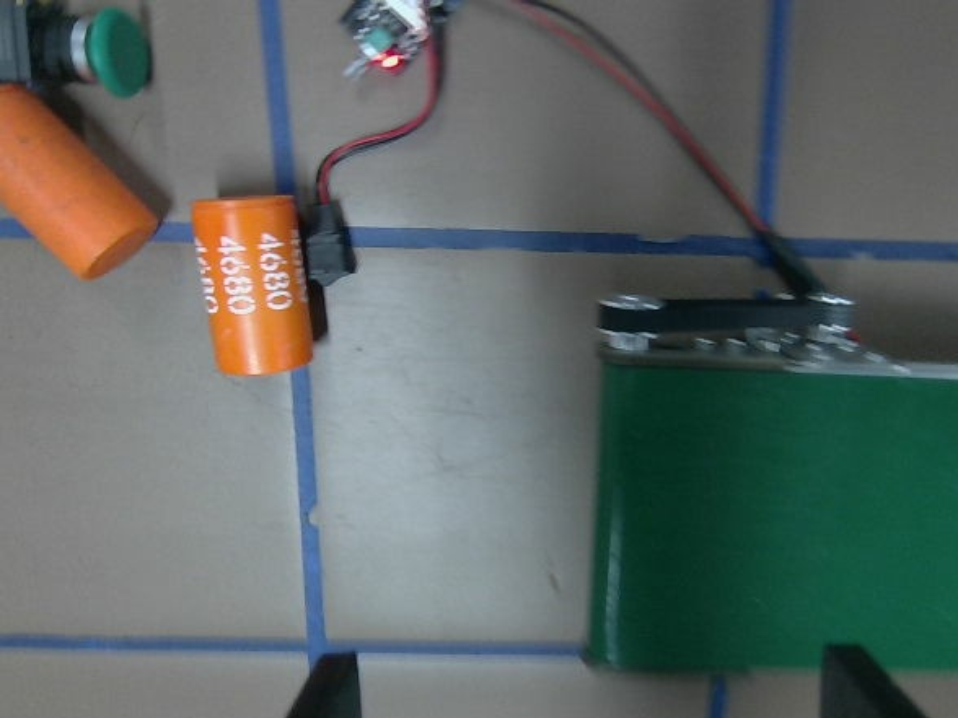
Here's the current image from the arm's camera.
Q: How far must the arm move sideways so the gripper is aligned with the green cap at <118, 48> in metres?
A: 0.196 metres to the left.
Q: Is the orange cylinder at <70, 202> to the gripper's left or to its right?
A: Left.
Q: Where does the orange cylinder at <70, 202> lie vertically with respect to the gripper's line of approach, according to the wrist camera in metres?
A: 0.122 metres up.
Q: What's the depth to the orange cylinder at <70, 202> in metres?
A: Approx. 0.337 metres.
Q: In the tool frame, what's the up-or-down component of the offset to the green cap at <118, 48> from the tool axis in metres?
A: 0.191 metres up.
